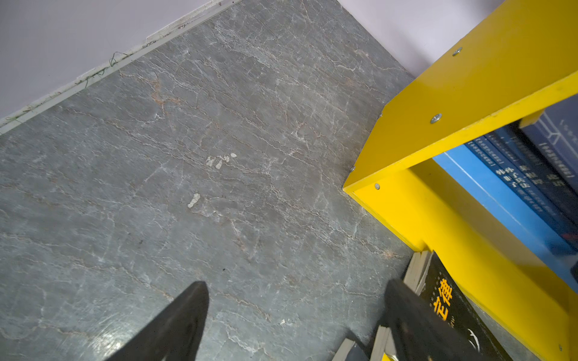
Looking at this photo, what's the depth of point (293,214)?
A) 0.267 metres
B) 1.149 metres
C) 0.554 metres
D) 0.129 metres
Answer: A
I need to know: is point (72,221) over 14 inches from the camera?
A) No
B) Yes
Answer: A
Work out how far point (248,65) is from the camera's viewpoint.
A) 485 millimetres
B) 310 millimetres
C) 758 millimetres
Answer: B
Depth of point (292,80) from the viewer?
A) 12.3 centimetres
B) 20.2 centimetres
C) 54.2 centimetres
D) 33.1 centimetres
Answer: D
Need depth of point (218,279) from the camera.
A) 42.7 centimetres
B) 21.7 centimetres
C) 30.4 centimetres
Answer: B
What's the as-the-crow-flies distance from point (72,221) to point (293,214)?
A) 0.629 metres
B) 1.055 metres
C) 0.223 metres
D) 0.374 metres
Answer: C
